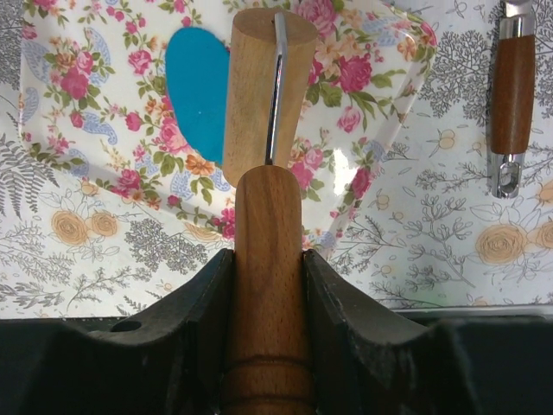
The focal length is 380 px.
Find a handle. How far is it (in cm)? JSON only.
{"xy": [512, 92], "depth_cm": 24.8}
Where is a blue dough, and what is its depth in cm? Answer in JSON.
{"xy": [197, 55], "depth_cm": 28.6}
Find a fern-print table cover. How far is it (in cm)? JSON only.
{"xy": [60, 250], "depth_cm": 39.5}
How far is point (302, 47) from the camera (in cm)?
16.7
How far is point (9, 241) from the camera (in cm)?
40.0
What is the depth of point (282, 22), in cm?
16.3
